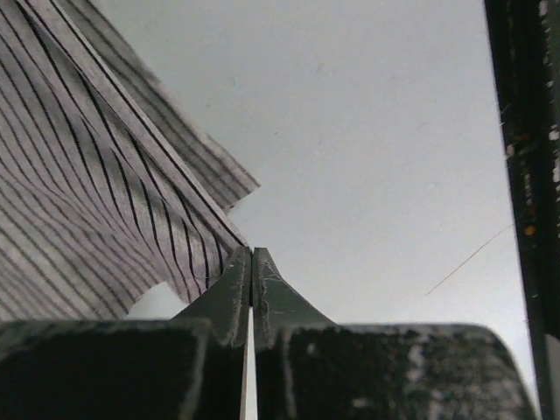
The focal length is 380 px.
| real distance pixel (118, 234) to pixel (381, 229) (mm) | 155 |
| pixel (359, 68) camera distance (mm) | 207 |
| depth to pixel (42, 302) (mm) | 195 |
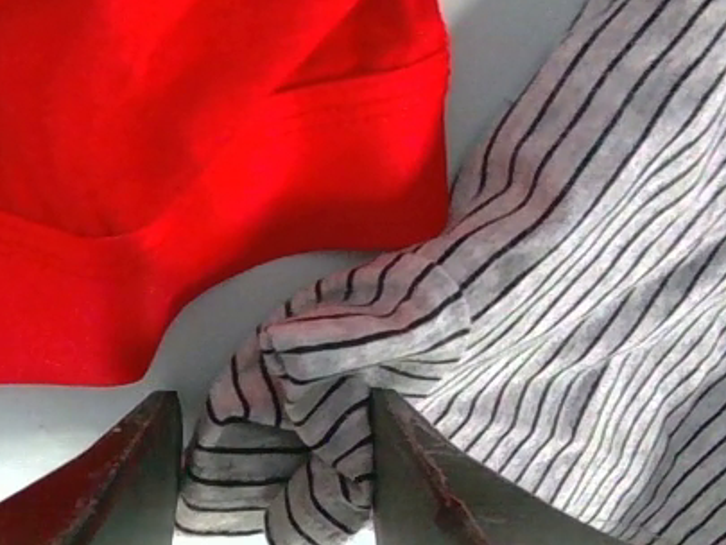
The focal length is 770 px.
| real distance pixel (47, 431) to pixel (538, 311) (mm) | 103 |
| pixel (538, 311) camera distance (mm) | 167 |
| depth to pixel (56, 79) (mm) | 93 |
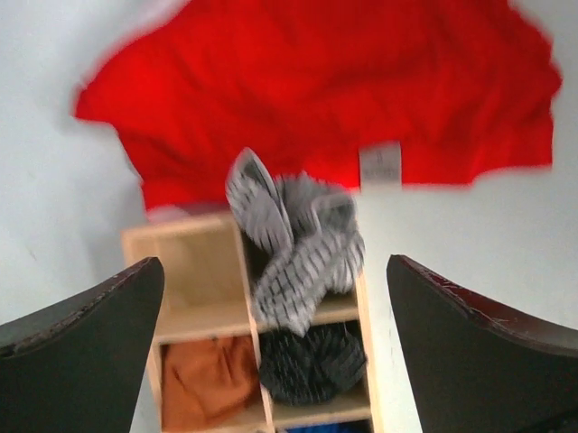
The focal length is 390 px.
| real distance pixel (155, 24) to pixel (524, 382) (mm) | 295 |
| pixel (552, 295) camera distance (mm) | 322 |
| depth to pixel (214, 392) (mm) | 275 |
